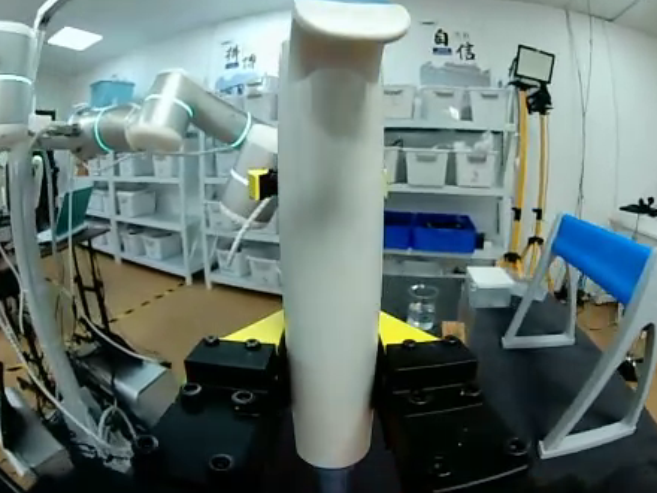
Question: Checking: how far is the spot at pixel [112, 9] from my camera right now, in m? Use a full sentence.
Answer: Looking through the camera, the spot at pixel [112, 9] is about 1.86 m away.

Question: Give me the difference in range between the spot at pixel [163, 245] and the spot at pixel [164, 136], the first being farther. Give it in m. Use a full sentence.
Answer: The difference in camera distance, the spot at pixel [163, 245] minus the spot at pixel [164, 136], is 2.30 m.

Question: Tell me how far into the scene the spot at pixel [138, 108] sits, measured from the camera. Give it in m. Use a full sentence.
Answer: The scene depth at the spot at pixel [138, 108] is 0.58 m.

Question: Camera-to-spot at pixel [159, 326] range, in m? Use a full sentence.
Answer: From where the picture was taken, the spot at pixel [159, 326] is about 1.95 m away.

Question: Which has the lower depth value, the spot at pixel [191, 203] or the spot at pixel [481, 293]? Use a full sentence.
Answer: Of the spot at pixel [191, 203] and the spot at pixel [481, 293], nearest the camera position is the spot at pixel [481, 293].

